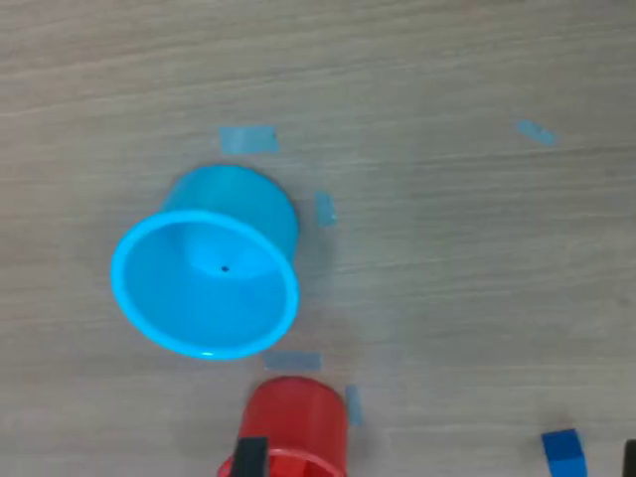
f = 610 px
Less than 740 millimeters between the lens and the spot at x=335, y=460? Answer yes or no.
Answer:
Yes
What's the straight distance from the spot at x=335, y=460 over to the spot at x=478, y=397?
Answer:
~121 millimeters
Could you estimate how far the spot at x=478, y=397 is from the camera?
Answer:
~450 millimeters
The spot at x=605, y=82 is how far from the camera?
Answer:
~318 millimeters
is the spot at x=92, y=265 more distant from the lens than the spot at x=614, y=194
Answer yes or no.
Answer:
Yes
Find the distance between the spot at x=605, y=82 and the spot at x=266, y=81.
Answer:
~177 millimeters
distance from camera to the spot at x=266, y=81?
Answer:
~332 millimeters
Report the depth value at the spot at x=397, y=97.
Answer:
~331 millimeters
